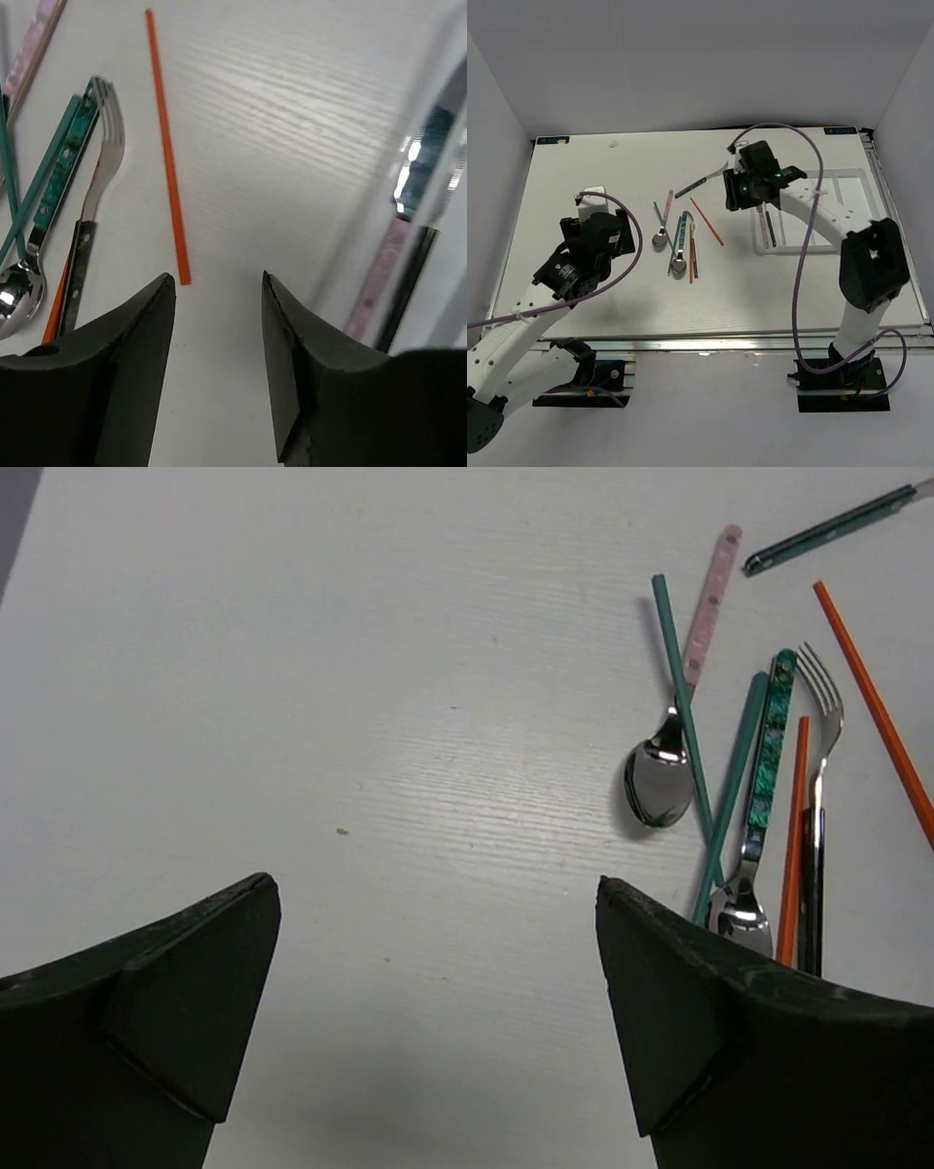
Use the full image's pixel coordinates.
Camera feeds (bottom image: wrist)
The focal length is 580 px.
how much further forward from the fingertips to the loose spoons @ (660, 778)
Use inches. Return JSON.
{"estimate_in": 5.6}
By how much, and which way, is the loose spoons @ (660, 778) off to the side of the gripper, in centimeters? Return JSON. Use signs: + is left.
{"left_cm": -11.9}
